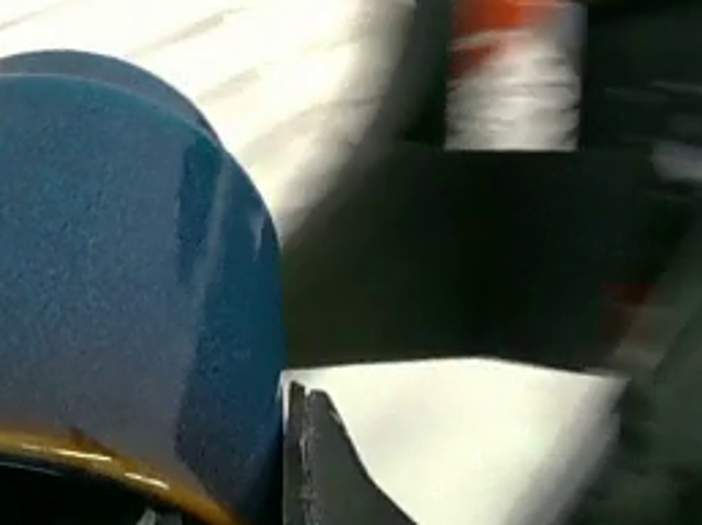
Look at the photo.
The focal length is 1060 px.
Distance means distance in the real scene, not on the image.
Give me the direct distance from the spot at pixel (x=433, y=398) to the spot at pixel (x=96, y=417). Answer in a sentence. My estimate is 42.9cm.
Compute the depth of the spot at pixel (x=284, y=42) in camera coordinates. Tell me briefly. Approximately 54.0cm.
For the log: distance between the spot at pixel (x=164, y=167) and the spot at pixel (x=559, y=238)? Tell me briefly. Looks like 12.8cm.
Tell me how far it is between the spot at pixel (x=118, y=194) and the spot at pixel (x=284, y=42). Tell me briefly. 42.7cm
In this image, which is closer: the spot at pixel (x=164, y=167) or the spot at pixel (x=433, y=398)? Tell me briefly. the spot at pixel (x=164, y=167)
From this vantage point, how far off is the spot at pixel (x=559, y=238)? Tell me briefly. 24.1cm or so.
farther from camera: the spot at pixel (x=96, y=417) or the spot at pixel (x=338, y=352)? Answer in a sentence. The spot at pixel (x=338, y=352) is the more distant one.
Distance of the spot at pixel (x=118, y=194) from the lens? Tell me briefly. About 12.6cm from the camera.
